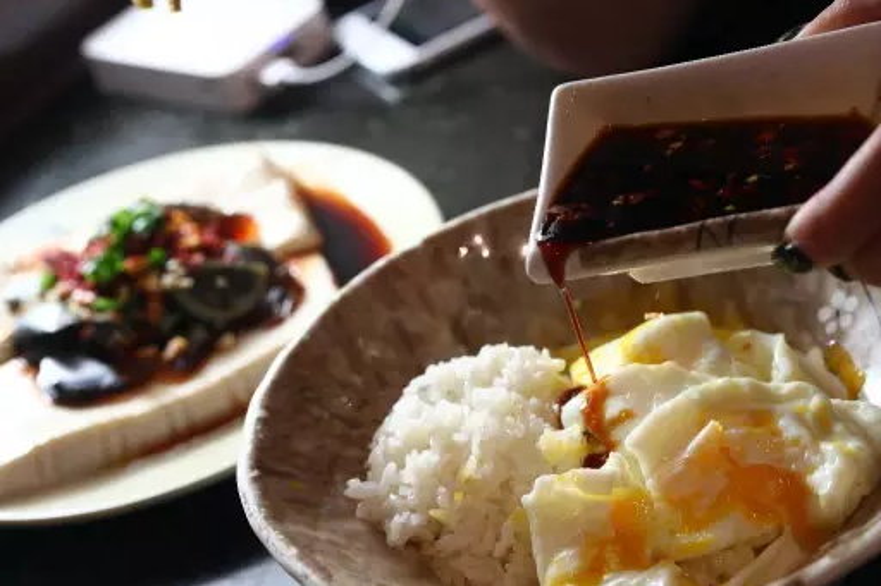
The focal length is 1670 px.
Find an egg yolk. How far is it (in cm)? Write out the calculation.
Pixel: (739, 487)
Edge pixels: (665, 471), (807, 500)
Span in pixels = √((807 − 665)² + (500 − 471)²) = 145 px
True span ≈ 3.7 cm
Depth = focal length × true span ÷ span in pixels = 1670 × 3.7 ÷ 145 = 42.6 cm
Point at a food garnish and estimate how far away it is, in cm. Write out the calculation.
Pixel: (148, 299)
Edge pixels: (14, 351), (269, 255)
Span in pixels = √((269 − 14)² + (351 − 255)²) = 272 px
True span ≈ 10.1 cm
Depth = focal length × true span ÷ span in pixels = 1670 × 10.1 ÷ 272 = 62.0 cm
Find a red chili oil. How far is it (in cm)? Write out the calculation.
Pixel: (690, 179)
Edge pixels: (542, 224), (873, 124)
Span in pixels = √((873 − 542)² + (224 − 124)²) = 346 px
True span ≈ 9.0 cm
Depth = focal length × true span ÷ span in pixels = 1670 × 9.0 ÷ 346 = 43.4 cm
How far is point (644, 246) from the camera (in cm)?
41.3
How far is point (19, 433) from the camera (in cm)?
56.7
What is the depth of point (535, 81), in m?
0.741
